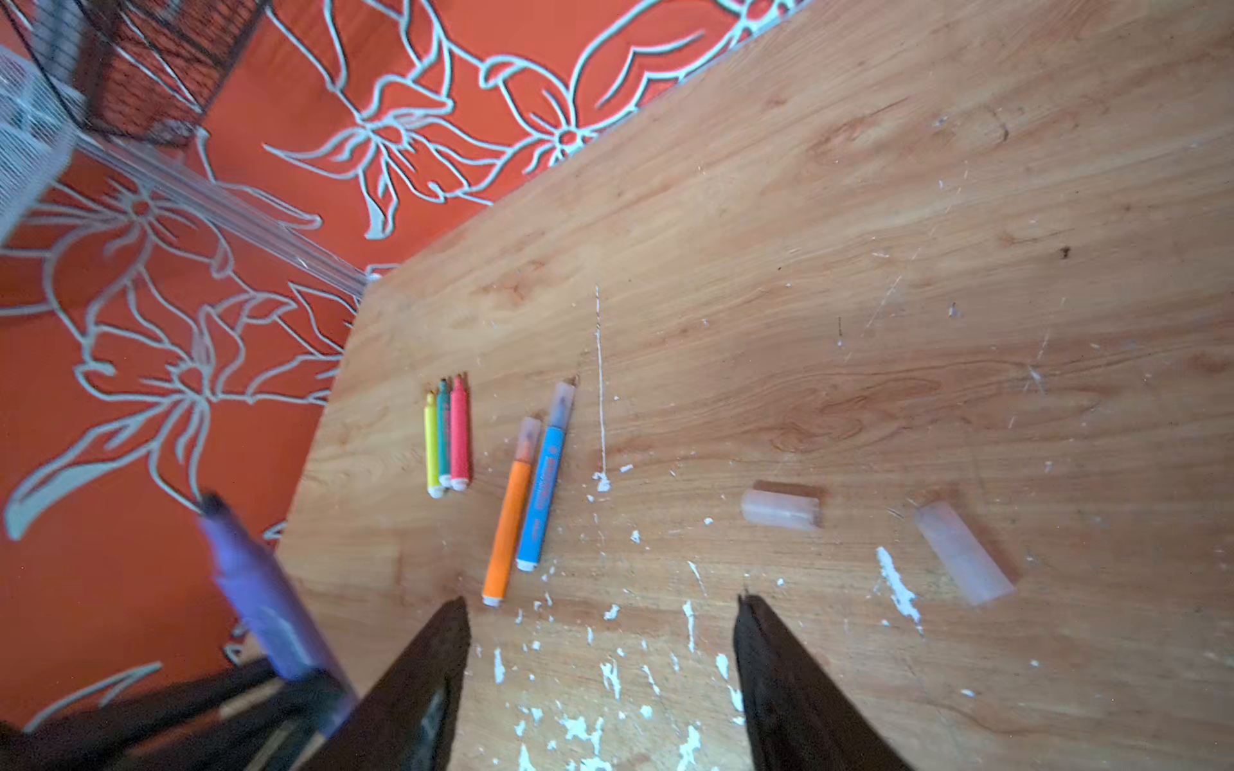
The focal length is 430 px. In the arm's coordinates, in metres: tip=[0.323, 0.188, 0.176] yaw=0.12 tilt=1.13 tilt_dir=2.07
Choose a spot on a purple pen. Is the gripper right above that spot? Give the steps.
Purple pen: at (250, 576)
Going straight down, the gripper lands at: (808, 630)
Error right in the image: about -0.116 m
Error up in the image: about 0.014 m
Image right, in the arm's axes = (cos(yaw), sin(yaw)) = (cos(0.12), sin(0.12)) = (0.993, 0.120)
Image up, in the arm's axes = (-sin(yaw), cos(yaw)) = (-0.120, 0.993)
Move = error right * image right + error up * image up = -0.116 * (0.993, 0.120) + 0.014 * (-0.120, 0.993) = (-0.117, 0.000) m
Goal = tip + move = (0.323, 0.188) + (-0.117, 0.000) = (0.206, 0.188) m
Distance to move = sqrt((-0.117)^2 + 0.000^2) = 0.117 m
Lined up (within 0.02 m)? 0.117 >= 0.02, so no
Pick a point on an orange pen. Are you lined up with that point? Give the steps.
Orange pen: at (529, 432)
Going straight down, the gripper lands at: (808, 630)
Error right in the image: about -0.186 m
Error up in the image: about 0.139 m
Image right, in the arm's axes = (cos(yaw), sin(yaw)) = (cos(0.12), sin(0.12)) = (0.993, 0.120)
Image up, in the arm's axes = (-sin(yaw), cos(yaw)) = (-0.120, 0.993)
Move = error right * image right + error up * image up = -0.186 * (0.993, 0.120) + 0.139 * (-0.120, 0.993) = (-0.201, 0.116) m
Goal = tip + move = (0.323, 0.188) + (-0.201, 0.116) = (0.122, 0.304) m
Distance to move = sqrt((-0.201)^2 + 0.116^2) = 0.232 m
Lined up (within 0.02 m)? 0.232 >= 0.02, so no
